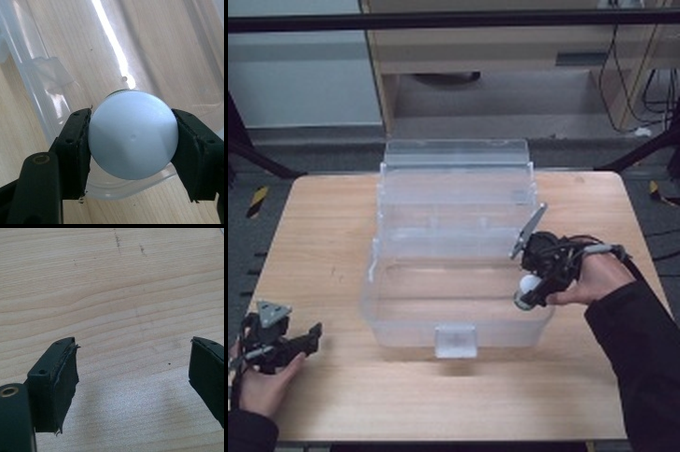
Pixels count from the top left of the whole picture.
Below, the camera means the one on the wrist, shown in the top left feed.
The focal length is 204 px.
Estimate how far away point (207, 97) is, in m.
0.231
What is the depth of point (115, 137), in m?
0.087
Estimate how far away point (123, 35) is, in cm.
22.6
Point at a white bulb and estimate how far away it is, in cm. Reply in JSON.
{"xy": [132, 134], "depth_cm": 8.6}
